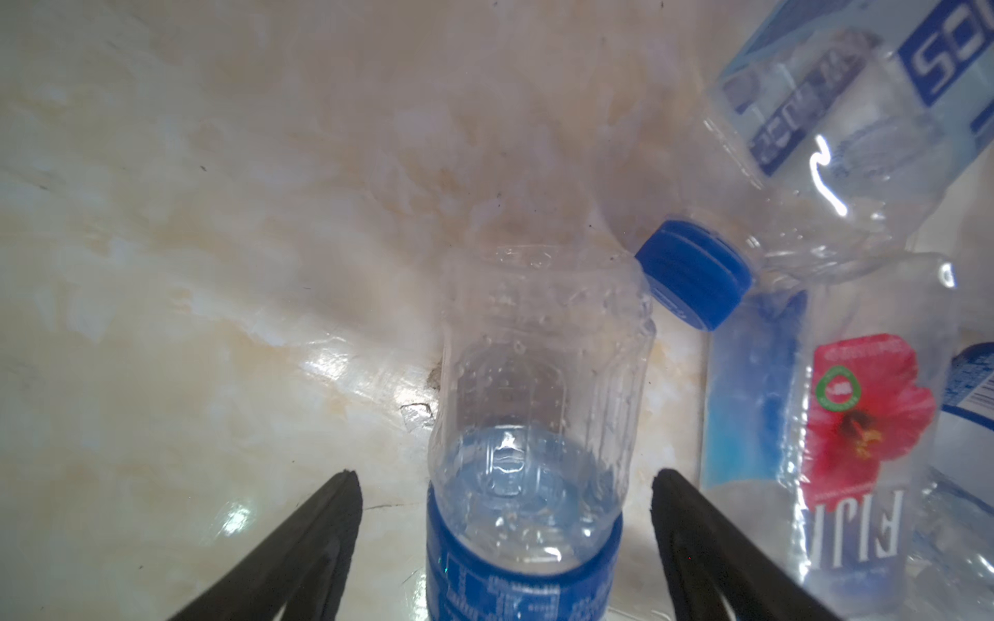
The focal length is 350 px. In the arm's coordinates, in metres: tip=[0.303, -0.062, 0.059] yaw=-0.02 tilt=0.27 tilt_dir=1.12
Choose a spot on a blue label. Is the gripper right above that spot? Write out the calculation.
Blue label: at (523, 591)
Where the gripper would land: (485, 399)
Offset right in the image ≈ 0.005 m
Offset up in the image ≈ -0.019 m
Image right, in the arm's axes = (cos(yaw), sin(yaw)) = (cos(-0.02), sin(-0.02)) = (1.000, -0.020)
Image up, in the arm's axes = (-sin(yaw), cos(yaw)) = (0.020, 1.000)
Move = offset right × image right + offset up × image up = 0.005 × (1.000, -0.020) + (-0.019) × (0.020, 1.000) = (0.005, -0.019) m
Goal = tip + move = (0.303, -0.062) + (0.005, -0.019) = (0.308, -0.081) m
Distance to move = √(0.005² + (-0.019)²) = 0.01965 m
Lined up (within 0.02 m)? 0.01965 < 0.02, so yes
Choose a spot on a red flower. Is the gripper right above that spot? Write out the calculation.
Red flower: at (861, 430)
Where the gripper would land: (485, 399)
Offset right in the image ≈ 0.108 m
Offset up in the image ≈ 0.011 m (measured in the arm's xy plane; from this camera angle, the point appears below the landing spot)
Image right, in the arm's axes = (cos(yaw), sin(yaw)) = (cos(-0.02), sin(-0.02)) = (1.000, -0.020)
Image up, in the arm's axes = (-sin(yaw), cos(yaw)) = (0.020, 1.000)
Move = offset right × image right + offset up × image up = 0.108 × (1.000, -0.020) + 0.011 × (0.020, 1.000) = (0.108, 0.009) m
Goal = tip + move = (0.303, -0.062) + (0.108, 0.009) = (0.411, -0.053) m
Distance to move = √(0.108² + 0.009²) = 0.108 m
Lined up (within 0.02 m)? 0.108 ≥ 0.02, so no
